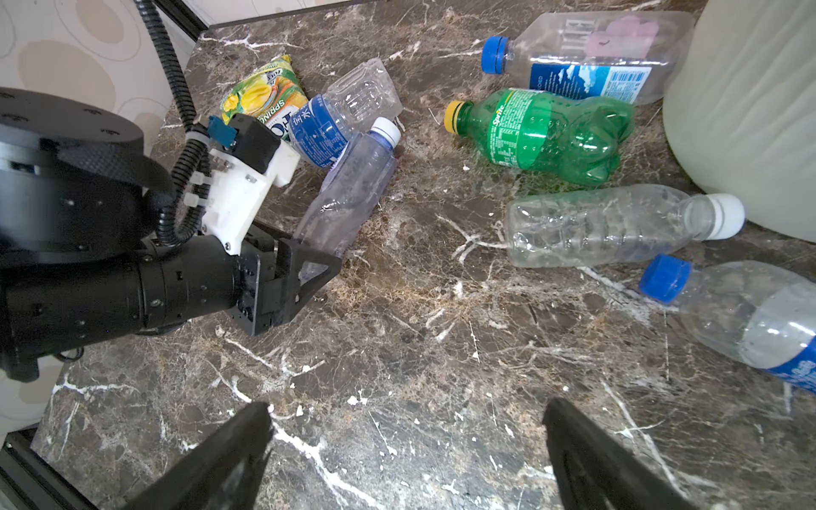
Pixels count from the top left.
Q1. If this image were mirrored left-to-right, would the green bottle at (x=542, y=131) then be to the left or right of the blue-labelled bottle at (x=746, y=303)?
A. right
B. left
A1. A. right

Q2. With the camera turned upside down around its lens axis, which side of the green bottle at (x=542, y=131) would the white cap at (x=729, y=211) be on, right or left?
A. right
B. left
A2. B. left

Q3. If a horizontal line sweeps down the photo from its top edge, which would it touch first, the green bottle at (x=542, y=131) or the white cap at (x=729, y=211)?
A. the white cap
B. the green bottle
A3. B. the green bottle

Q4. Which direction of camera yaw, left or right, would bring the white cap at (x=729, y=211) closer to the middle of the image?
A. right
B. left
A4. A. right

